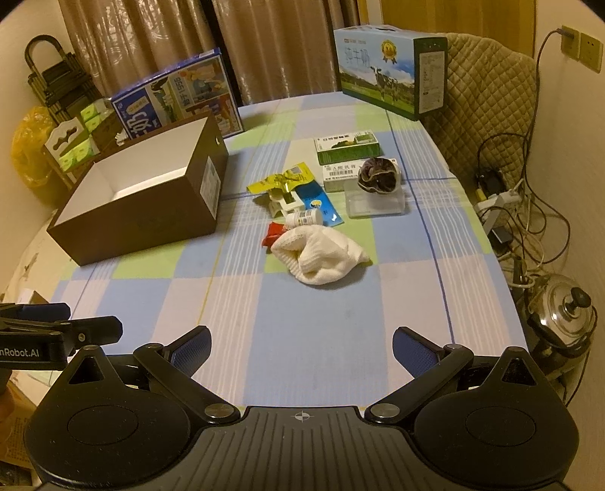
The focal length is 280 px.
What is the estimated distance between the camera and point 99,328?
0.489 ft

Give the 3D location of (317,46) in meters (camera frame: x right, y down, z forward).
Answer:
(0.085, -1.210, 1.264)

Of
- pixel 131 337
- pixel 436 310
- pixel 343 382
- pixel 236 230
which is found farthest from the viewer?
pixel 236 230

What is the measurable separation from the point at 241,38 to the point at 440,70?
1.324m

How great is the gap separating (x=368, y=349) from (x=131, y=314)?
341mm

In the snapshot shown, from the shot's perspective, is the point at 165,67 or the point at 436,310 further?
the point at 165,67

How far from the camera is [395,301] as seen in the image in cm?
31.4

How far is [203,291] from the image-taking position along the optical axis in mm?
373

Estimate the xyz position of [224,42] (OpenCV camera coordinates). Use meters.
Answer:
(-0.462, -1.298, 1.269)

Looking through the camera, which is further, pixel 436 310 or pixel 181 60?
pixel 181 60

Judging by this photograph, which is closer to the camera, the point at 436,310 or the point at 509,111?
the point at 436,310

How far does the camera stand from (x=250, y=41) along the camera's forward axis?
1.274 m

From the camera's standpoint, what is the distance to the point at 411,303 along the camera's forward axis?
12.12 inches

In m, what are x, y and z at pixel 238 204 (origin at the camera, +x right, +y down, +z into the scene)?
(-0.113, -0.099, 0.483)

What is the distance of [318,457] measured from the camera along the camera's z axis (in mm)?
43

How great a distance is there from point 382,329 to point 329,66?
61.55 inches

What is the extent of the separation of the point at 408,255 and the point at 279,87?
62.61 inches

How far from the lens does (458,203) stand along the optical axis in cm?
39.2

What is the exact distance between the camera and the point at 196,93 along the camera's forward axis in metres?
0.542

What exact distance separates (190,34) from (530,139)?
1782 mm

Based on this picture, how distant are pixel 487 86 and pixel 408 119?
351mm

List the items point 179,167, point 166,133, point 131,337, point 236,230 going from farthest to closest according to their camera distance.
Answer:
1. point 179,167
2. point 166,133
3. point 236,230
4. point 131,337

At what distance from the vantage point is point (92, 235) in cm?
41.0
